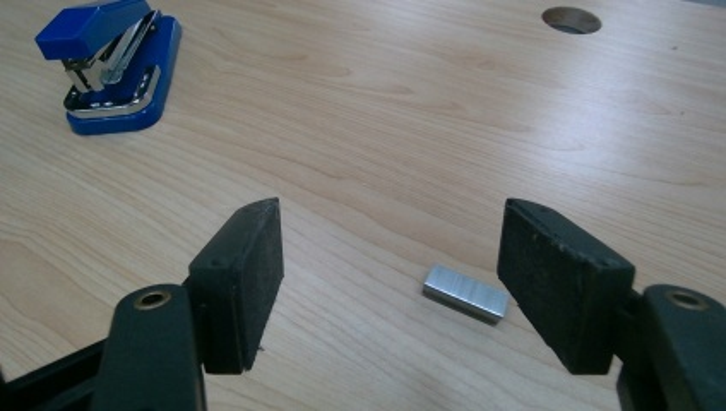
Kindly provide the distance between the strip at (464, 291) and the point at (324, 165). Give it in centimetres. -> 11.0 centimetres
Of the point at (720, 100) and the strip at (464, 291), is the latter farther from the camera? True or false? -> false
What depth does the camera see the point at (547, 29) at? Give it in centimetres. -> 31.5 centimetres
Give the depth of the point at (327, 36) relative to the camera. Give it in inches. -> 12.3 inches
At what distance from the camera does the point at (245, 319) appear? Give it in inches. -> 2.8 inches
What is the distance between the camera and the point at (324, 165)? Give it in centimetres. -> 22.4 centimetres
